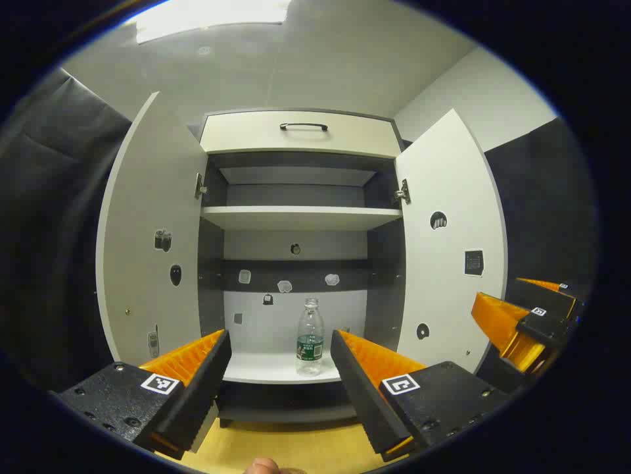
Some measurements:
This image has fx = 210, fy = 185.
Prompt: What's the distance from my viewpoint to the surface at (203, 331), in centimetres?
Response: Looks like 39.8 cm.

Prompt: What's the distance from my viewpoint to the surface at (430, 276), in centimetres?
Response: Looks like 34.8 cm.

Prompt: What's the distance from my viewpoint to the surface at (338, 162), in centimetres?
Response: Looks like 50.7 cm.

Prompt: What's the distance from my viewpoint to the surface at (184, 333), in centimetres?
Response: Looks like 27.6 cm.

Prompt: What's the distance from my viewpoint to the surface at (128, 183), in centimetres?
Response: Looks like 15.7 cm.

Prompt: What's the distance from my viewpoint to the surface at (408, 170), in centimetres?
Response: Looks like 41.9 cm.

